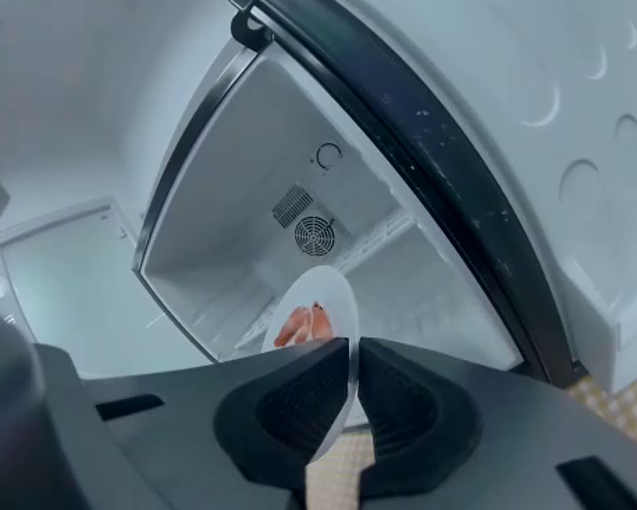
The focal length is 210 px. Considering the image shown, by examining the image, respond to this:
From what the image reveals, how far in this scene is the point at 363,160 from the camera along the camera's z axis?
1.078 feet

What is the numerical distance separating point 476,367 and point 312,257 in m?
0.379

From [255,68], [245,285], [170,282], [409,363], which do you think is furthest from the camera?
[245,285]

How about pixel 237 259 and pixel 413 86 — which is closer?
pixel 413 86

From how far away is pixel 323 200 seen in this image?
1.258ft

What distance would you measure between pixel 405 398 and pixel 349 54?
0.159 meters

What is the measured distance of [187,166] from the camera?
0.649 ft

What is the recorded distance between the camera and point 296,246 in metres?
0.438

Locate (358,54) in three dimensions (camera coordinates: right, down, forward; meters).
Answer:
(0.016, -0.099, 0.077)

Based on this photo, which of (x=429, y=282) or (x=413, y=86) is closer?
(x=413, y=86)

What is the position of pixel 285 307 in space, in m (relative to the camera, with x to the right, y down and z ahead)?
(-0.029, 0.046, 0.183)

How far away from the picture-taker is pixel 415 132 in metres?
0.085

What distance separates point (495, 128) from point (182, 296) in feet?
1.444

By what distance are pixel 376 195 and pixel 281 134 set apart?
0.606 feet

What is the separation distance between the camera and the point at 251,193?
14.49 inches

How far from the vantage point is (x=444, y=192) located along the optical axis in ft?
0.313

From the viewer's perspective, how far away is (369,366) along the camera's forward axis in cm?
9.6

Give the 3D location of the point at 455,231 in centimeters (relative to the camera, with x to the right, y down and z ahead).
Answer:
(8.0, -1.3, 10.6)

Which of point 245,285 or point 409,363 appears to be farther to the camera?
point 245,285

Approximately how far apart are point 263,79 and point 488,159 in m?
0.191

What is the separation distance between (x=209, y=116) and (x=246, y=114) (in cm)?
3.7

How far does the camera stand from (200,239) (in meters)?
0.363

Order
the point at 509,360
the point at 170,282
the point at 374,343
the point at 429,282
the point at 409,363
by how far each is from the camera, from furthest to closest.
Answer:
the point at 429,282 → the point at 170,282 → the point at 509,360 → the point at 374,343 → the point at 409,363
